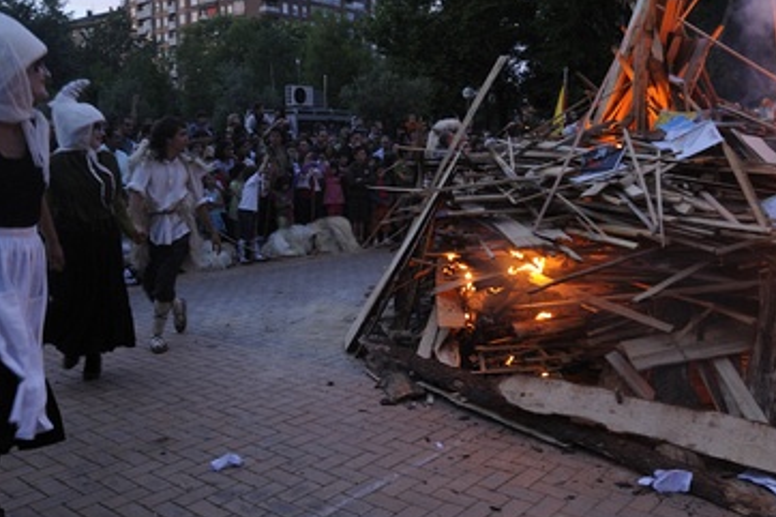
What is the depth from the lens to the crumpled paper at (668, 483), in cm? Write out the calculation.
Edge pixels: (637, 482), (692, 482)
Actual span parallel to the image plane ≈ 31.1 cm
Span in pixels = 692 - 637 = 55 px
Focal length ≈ 780 px
Depth = focal length · actual span / span in pixels = 780 · 31.1 / 55 = 441.1 cm
